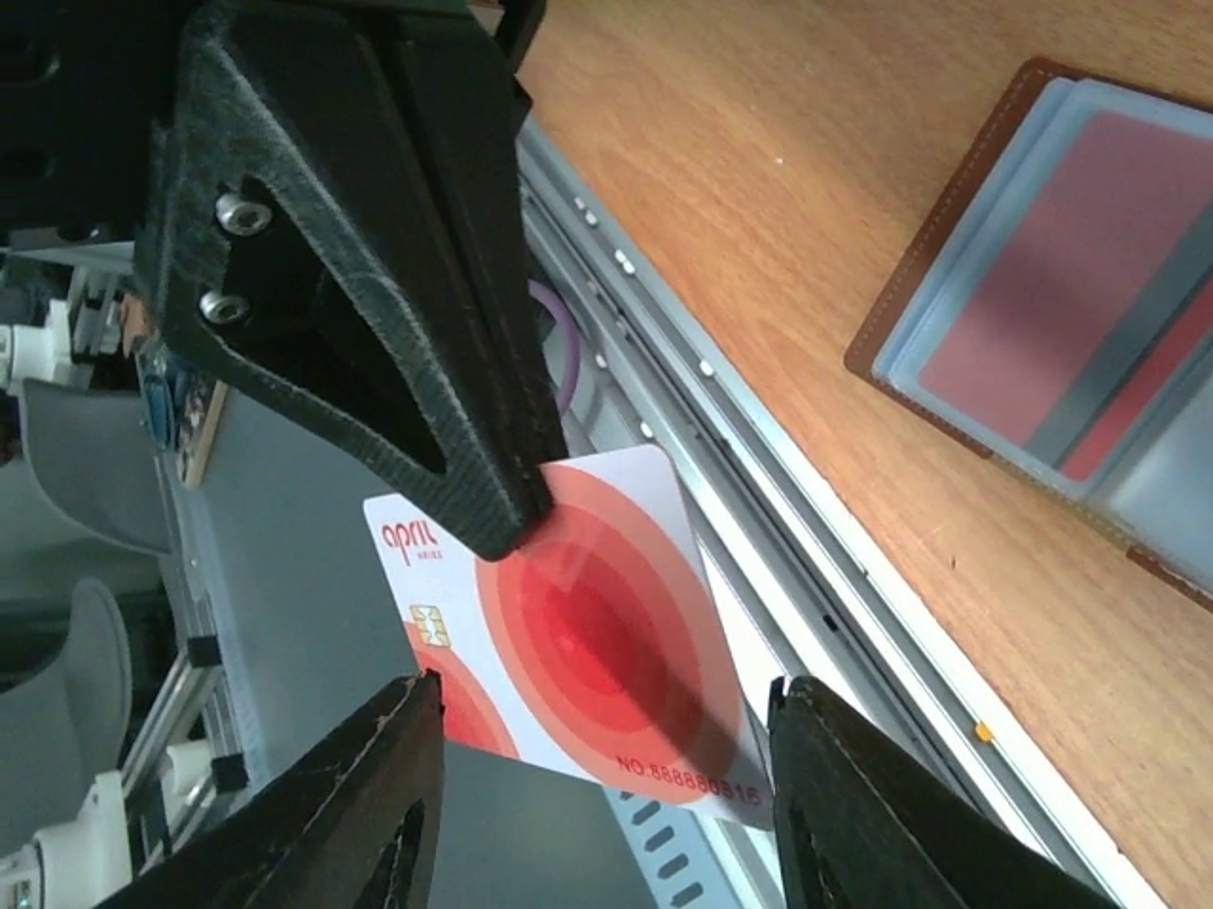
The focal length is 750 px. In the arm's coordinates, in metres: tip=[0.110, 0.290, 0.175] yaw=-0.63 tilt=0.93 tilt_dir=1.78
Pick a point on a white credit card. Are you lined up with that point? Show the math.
White credit card: at (590, 627)
Spot straight below the gripper: (669, 697)
Offset right in the image ~ -0.012 m
Offset up in the image ~ 0.008 m
Image right, in the arm's axes = (cos(yaw), sin(yaw)) = (cos(-0.63), sin(-0.63)) = (0.808, -0.589)
Image up, in the arm's axes = (-sin(yaw), cos(yaw)) = (0.589, 0.808)
Move = offset right * image right + offset up * image up = -0.012 * (0.808, -0.589) + 0.008 * (0.589, 0.808) = (-0.005, 0.014) m
New position = tip + move = (0.110, 0.290) + (-0.005, 0.014) = (0.105, 0.304) m
Distance to move = sqrt((-0.005)**2 + 0.014**2) = 0.015 m
Lined up (within 0.02 m)? 0.015 < 0.02, so yes
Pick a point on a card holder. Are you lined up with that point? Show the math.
Card holder: at (1062, 249)
Spot straight below the gripper: (669, 697)
Offset right in the image ~ 0.021 m
Offset up in the image ~ 0.099 m
Image right, in the arm's axes = (cos(yaw), sin(yaw)) = (cos(-0.63), sin(-0.63)) = (0.808, -0.589)
Image up, in the arm's axes = (-sin(yaw), cos(yaw)) = (0.589, 0.808)
Move = offset right * image right + offset up * image up = 0.021 * (0.808, -0.589) + 0.099 * (0.589, 0.808) = (0.075, 0.068) m
New position = tip + move = (0.110, 0.290) + (0.075, 0.068) = (0.185, 0.358) m
Distance to move = sqrt(0.075**2 + 0.068**2) = 0.101 m
Lined up (within 0.02 m)? 0.101 >= 0.02, so no
